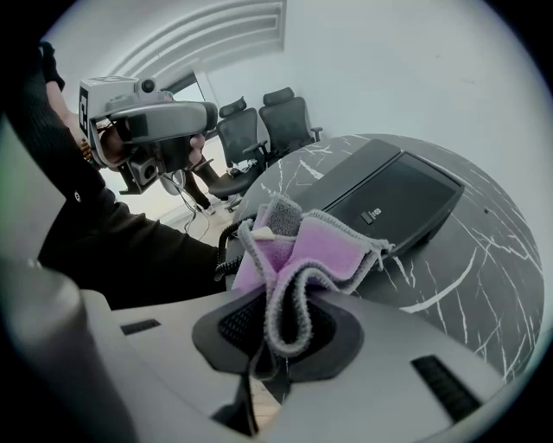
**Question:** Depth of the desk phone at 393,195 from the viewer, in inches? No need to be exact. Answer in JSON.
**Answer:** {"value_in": 4}

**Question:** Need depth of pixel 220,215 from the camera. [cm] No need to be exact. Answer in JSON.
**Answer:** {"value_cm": 168}

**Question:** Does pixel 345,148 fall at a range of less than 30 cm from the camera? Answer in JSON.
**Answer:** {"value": false}

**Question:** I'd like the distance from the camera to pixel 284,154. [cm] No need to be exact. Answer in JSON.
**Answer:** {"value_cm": 120}

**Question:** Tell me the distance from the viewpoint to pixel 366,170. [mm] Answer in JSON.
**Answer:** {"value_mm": 116}

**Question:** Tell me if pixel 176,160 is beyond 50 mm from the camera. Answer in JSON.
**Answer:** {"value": true}

